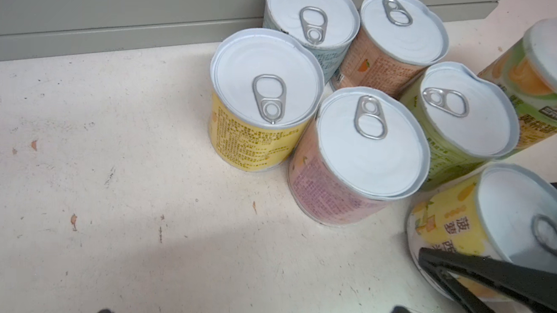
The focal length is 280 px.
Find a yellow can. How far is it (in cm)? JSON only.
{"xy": [502, 217], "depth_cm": 16.8}
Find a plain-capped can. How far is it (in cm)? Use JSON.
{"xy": [401, 40], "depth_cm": 21.9}
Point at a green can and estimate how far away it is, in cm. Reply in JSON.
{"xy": [463, 112], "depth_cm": 19.9}
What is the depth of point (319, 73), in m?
0.191
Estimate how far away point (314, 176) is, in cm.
18.1
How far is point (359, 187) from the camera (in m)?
0.163
